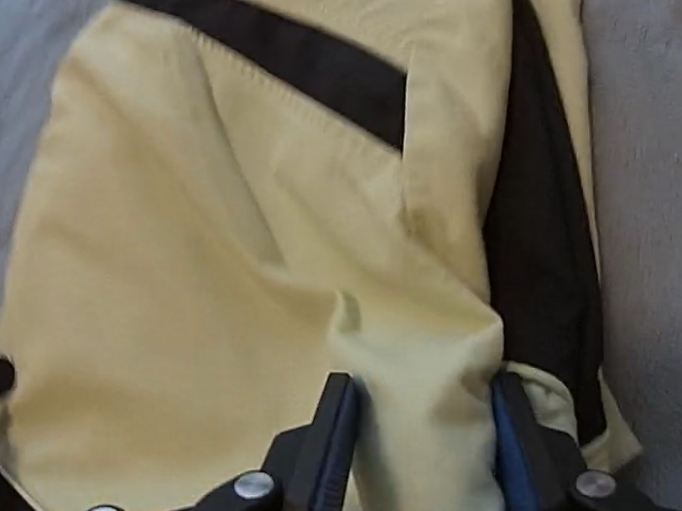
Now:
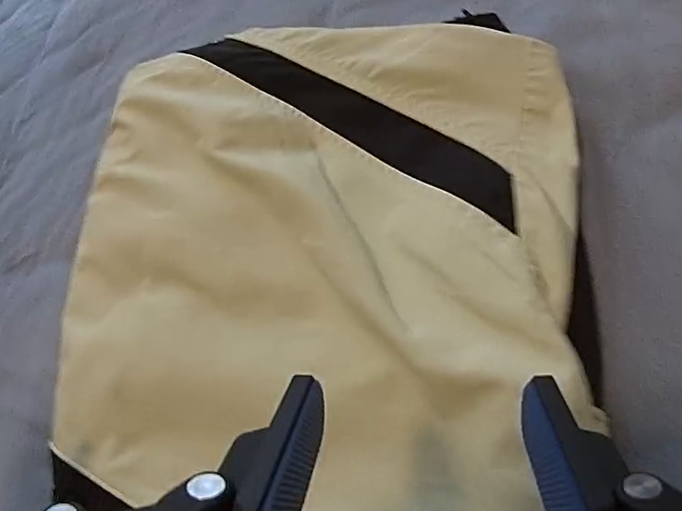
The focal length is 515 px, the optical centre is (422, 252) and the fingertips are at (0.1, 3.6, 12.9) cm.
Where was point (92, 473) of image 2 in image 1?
[22, 485]
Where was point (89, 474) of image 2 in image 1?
[18, 486]
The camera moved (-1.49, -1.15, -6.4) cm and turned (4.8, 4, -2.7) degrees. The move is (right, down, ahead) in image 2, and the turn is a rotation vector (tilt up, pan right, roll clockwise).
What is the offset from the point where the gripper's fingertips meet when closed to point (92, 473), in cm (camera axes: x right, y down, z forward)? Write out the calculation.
Match in image 1: (22, 485)
Lens distortion: too large to triangulate
Depth by eye ≈ 18.1 cm
Right of the camera ≈ -14.9 cm
Down from the camera ≈ 10.0 cm
Offset = (right, down, depth) - fingertips = (-14.9, 10.0, 18.1) - (0.1, 3.6, 12.9) = (-15.0, 6.4, 5.2) cm
Would closing now pinch that exact spot? no
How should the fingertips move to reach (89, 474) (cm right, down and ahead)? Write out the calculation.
Match in image 1: (18, 486)
Lens distortion: too large to triangulate
Depth by eye ≈ 18.2 cm
Right of the camera ≈ -15.2 cm
Down from the camera ≈ 10.1 cm
Offset = (right, down, depth) - fingertips = (-15.2, 10.1, 18.2) - (0.1, 3.6, 12.9) = (-15.3, 6.5, 5.3) cm
Would closing now pinch that exact spot? no
